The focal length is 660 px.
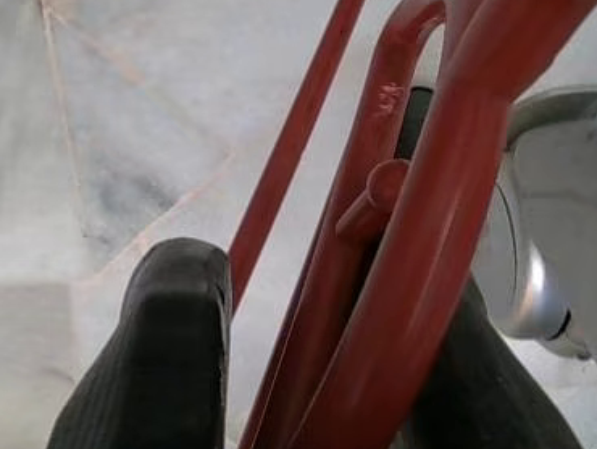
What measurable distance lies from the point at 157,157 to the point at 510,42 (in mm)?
567

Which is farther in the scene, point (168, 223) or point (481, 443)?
point (168, 223)

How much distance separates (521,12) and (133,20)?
1.864 feet

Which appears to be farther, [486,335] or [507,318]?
[507,318]

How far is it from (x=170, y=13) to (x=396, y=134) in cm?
53.4

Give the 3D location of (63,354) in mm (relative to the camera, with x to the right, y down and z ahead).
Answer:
(-252, 139, 681)

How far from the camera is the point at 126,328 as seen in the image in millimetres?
70

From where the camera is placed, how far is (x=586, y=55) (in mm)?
591

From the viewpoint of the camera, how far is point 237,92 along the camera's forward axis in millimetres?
609

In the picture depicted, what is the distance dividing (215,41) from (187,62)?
3.2 centimetres

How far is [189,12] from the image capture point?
597 millimetres

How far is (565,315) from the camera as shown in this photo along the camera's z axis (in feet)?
0.935

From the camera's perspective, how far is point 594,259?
212mm

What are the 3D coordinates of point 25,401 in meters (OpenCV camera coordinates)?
(-0.303, 0.195, 0.699)

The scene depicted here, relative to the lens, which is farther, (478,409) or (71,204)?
(71,204)

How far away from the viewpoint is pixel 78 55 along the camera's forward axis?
2.000 feet

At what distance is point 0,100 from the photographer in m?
0.623

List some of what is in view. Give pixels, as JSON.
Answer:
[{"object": "red hanger", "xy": [376, 306]}]
